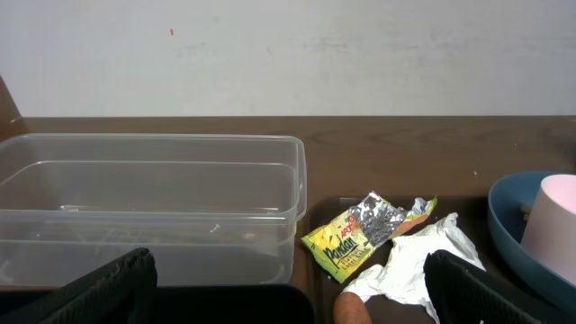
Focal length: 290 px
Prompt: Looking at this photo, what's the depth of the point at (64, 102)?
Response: 586 mm

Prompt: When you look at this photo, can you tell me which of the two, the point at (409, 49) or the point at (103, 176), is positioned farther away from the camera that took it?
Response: the point at (409, 49)

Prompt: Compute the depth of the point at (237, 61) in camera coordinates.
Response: 555 mm

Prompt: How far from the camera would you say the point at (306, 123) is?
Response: 590 mm

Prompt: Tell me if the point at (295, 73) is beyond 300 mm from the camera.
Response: yes

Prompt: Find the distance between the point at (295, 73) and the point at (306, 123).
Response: 100 mm

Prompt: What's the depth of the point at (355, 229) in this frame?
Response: 311 mm

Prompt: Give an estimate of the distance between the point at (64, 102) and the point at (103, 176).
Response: 369 mm

